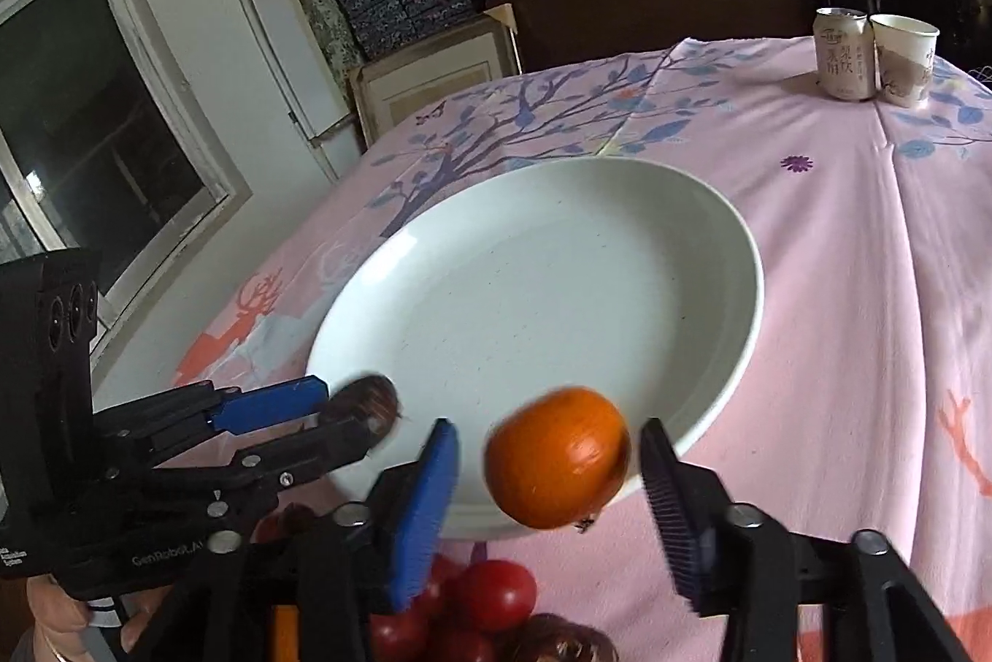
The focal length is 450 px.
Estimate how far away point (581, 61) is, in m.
1.123
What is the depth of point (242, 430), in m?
0.171
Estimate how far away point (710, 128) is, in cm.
36.4
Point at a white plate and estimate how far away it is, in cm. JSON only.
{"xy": [614, 278], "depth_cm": 25.5}
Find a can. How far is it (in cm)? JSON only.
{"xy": [845, 53], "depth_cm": 30.5}
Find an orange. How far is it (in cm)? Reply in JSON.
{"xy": [557, 459], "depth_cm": 9.5}
